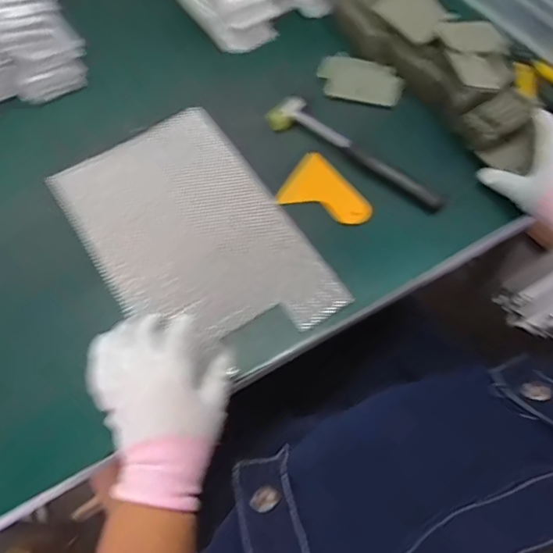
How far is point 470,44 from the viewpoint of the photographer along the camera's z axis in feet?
1.976

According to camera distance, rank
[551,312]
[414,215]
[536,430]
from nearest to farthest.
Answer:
[536,430]
[414,215]
[551,312]

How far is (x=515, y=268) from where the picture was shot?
68.3 cm

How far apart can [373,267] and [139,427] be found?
1.000 ft

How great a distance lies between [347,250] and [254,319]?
0.444 ft

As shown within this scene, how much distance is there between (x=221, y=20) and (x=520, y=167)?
1.440 ft

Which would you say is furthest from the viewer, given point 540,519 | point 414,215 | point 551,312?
point 551,312

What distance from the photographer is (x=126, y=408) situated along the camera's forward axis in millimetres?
389

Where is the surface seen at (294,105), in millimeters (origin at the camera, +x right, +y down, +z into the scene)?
(22, -209, 608)

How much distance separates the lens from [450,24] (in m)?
0.613

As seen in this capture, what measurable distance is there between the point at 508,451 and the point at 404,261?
1.020 ft

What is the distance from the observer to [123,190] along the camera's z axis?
0.578 metres

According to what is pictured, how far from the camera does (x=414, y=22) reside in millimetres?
634

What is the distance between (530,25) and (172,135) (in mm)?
490

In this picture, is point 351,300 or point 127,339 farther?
point 351,300

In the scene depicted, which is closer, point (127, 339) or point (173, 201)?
point (127, 339)

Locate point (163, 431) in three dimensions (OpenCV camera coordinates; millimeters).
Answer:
(-85, 117, 378)

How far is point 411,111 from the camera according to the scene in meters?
0.634

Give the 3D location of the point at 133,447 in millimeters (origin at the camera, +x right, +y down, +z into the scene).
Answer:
(-109, 130, 382)

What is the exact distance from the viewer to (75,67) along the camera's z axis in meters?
0.651

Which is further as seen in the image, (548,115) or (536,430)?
(548,115)

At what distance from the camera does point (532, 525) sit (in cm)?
22.9

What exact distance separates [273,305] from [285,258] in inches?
2.20
